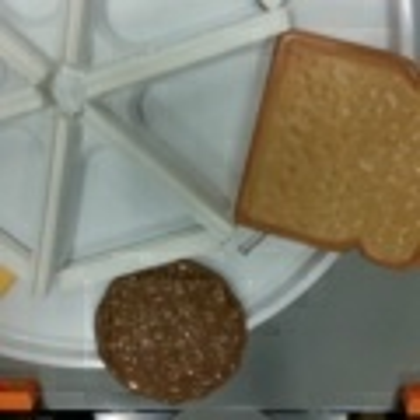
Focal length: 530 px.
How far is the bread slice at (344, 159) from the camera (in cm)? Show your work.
Actual size ≈ 8.0 cm
Edge pixels: (322, 248), (372, 51)
Size in the image = √((372 − 322)² + (248 − 51)²) = 203 px
Distance = focal length × actual size ÷ size in the image = 530 × 8.0 ÷ 203 = 20.9 cm
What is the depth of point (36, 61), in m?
0.199
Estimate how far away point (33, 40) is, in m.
0.206
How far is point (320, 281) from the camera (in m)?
0.355
